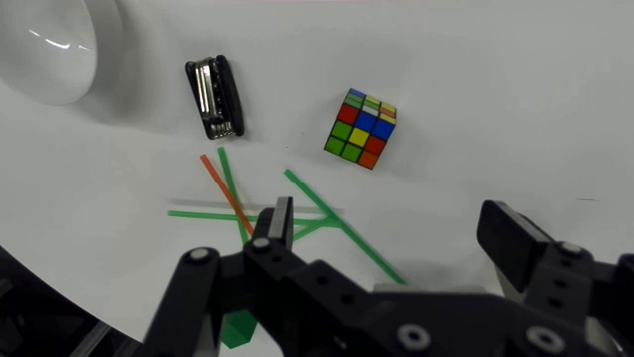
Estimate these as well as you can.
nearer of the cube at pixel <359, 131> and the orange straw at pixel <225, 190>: the cube
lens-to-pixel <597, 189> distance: 35 cm
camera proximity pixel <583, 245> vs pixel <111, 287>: pixel <583, 245>
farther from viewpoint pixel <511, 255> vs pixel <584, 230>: pixel <584, 230>
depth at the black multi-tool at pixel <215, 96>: 37 cm
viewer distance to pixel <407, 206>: 41 cm
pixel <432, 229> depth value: 42 cm
